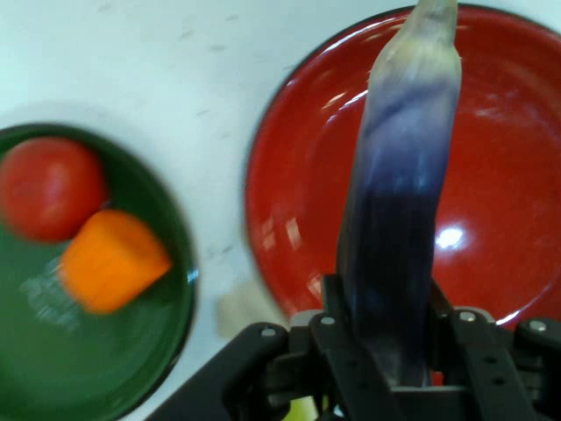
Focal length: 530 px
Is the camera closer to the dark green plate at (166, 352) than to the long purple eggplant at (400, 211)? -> no
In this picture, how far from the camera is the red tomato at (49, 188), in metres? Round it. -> 0.35 meters
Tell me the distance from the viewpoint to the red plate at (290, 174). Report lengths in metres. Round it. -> 0.36 meters
